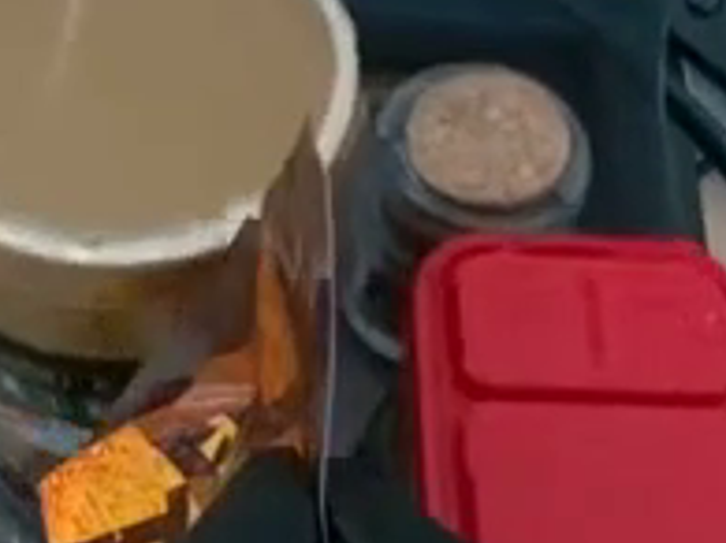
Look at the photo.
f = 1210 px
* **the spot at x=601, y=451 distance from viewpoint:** 167 mm
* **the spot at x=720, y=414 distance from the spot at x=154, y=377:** 78 mm
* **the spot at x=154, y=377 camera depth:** 144 mm
